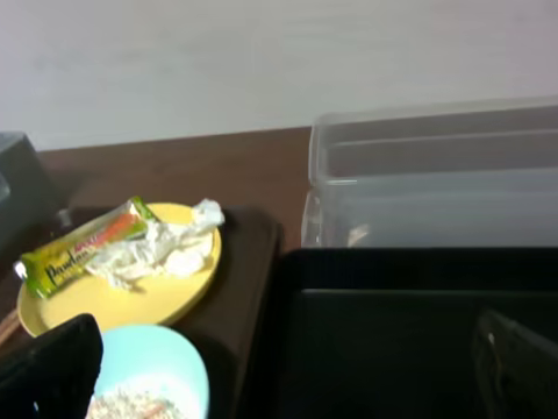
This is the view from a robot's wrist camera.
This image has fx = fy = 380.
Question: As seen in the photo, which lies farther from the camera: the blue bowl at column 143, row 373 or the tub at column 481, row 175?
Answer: The tub.

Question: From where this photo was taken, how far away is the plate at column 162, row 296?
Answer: 13.2 inches.

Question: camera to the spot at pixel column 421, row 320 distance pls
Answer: 11.3 inches.

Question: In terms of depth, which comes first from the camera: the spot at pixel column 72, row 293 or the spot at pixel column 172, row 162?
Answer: The spot at pixel column 72, row 293.

